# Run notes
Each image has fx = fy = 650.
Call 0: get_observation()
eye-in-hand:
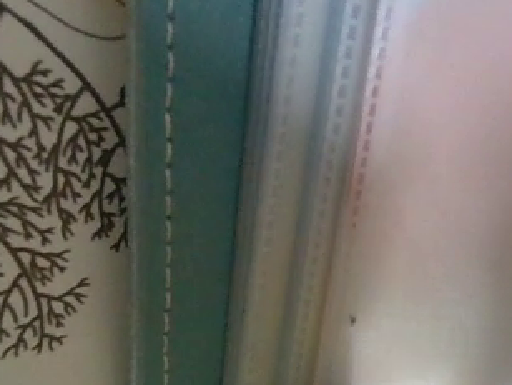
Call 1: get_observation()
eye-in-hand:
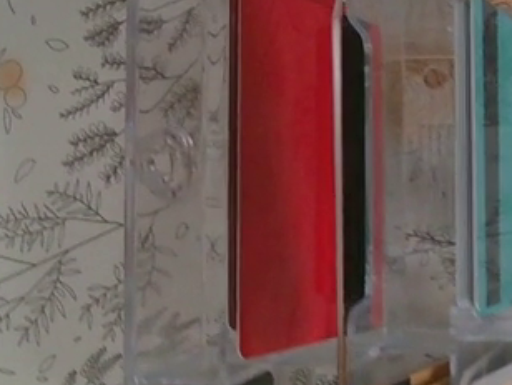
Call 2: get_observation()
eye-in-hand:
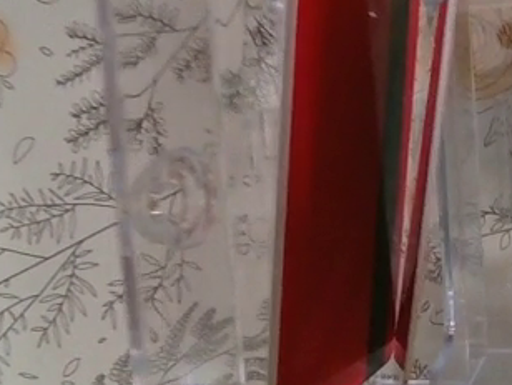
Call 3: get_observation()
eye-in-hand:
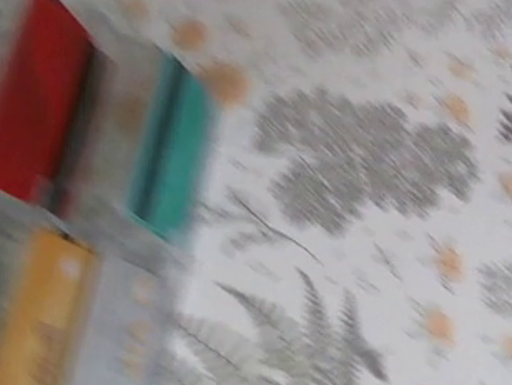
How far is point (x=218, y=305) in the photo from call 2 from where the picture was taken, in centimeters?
21.2 cm.

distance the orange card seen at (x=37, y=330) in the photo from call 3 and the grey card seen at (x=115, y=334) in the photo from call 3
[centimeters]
4.0 cm.

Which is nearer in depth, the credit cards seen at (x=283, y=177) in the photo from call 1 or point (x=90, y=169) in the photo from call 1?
The credit cards seen at (x=283, y=177) in the photo from call 1.

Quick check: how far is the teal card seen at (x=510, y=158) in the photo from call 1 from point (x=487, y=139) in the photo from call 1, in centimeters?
1.3 cm.

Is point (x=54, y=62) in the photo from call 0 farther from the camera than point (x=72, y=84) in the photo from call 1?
No.

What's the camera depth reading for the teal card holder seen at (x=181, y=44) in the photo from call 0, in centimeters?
6.4 cm.

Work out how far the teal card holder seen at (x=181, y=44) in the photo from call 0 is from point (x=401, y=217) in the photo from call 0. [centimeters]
3.6 cm.

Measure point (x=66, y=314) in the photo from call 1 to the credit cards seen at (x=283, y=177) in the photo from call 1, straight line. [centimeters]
14.3 cm.

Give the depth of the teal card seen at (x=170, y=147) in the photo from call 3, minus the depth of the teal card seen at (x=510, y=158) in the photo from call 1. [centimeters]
14.6 cm.

